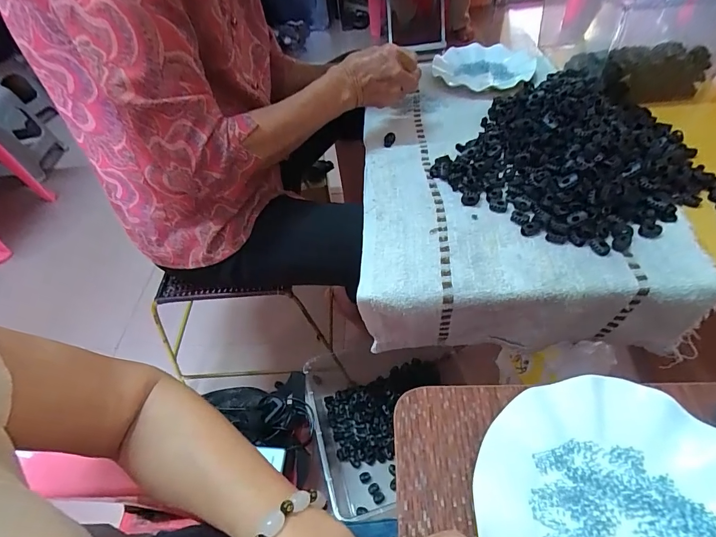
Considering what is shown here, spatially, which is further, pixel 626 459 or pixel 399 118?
pixel 399 118

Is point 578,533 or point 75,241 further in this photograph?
point 75,241

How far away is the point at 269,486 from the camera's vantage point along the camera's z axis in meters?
0.243

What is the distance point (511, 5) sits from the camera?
1945mm

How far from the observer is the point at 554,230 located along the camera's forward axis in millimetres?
450

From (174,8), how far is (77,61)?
0.453 ft

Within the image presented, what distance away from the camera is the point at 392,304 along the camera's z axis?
42.6cm

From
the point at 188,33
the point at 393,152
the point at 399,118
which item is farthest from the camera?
the point at 399,118

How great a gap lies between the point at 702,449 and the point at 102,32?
0.625 meters

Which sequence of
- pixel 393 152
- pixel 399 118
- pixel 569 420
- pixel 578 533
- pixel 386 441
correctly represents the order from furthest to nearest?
pixel 386 441 → pixel 399 118 → pixel 393 152 → pixel 569 420 → pixel 578 533

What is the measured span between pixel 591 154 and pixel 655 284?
0.169 m

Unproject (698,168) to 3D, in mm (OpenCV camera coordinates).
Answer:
(434, -127, 503)

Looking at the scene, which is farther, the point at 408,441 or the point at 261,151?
the point at 261,151

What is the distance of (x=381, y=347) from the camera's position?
1.713ft

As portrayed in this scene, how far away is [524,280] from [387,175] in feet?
0.771

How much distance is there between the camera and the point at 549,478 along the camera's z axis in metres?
0.263

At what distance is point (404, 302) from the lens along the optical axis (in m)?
0.423

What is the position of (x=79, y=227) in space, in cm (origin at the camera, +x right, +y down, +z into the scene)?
(-129.2, -18.6, 182.7)

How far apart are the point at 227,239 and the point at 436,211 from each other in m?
0.308

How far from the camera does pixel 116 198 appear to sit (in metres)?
0.579

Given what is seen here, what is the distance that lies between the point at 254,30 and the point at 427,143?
350 millimetres

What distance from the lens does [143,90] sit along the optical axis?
429 mm

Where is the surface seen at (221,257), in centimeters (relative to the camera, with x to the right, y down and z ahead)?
(-20.7, -1.6, 59.2)
